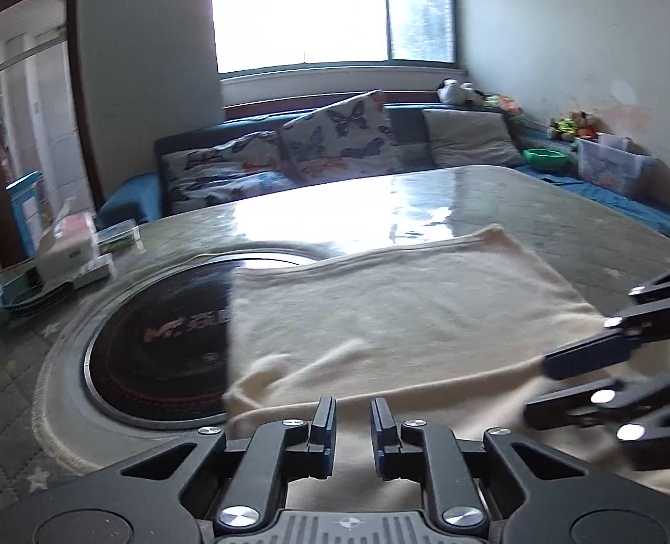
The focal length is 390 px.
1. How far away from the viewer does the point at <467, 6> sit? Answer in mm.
around 2592mm
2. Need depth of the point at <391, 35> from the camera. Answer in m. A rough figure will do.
around 2.73m
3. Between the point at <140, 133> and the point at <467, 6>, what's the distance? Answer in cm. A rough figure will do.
around 278cm
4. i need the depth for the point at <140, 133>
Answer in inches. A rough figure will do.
around 72in
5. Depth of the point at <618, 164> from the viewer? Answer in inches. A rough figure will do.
around 62in
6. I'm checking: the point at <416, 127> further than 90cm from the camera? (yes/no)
yes
